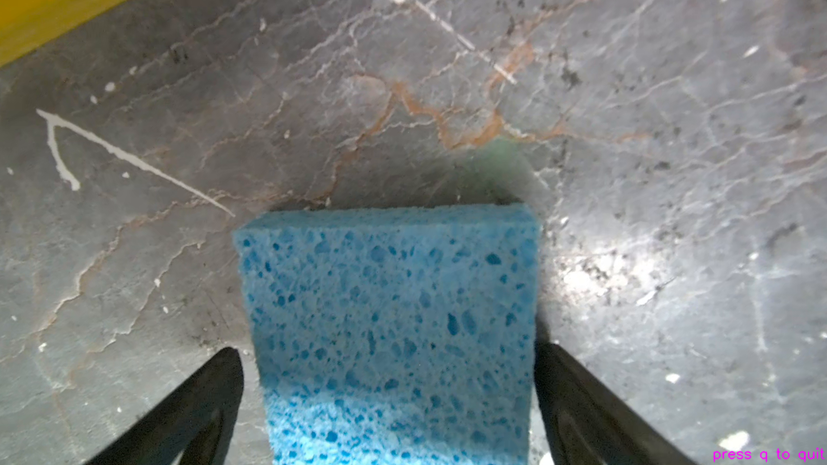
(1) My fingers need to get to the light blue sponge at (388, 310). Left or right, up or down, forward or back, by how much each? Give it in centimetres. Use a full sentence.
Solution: The end effector reaches the light blue sponge at (388, 310) with its fingertips after moving 0.1 centimetres right, 2.5 centimetres up and 0.3 centimetres back.
